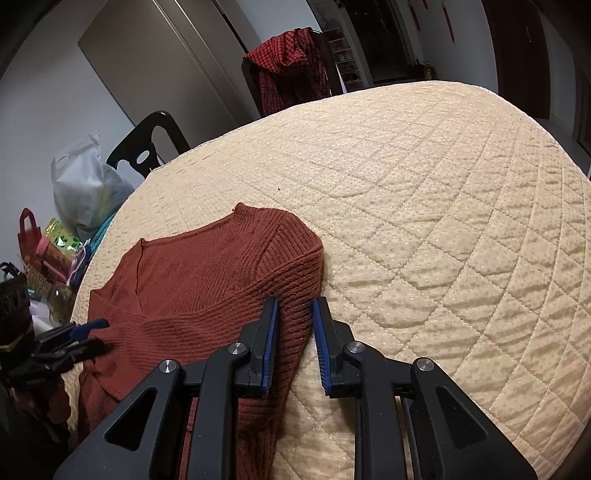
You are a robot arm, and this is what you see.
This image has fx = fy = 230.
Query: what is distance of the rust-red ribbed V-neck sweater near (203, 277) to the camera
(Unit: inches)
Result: 7.0 inches.
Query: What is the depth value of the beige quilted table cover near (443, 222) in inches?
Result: Close to 5.0 inches.
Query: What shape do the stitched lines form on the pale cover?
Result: The stitched lines form a pattern of diamonds.
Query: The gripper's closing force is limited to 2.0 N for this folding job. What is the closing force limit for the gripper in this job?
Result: The closing force limit is 2.0 N.
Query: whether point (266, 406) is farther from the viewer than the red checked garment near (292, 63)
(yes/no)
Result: no
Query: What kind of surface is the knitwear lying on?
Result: It is lying on a table with a beige quilted cover.
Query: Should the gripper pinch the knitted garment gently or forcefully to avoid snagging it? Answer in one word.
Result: Gently
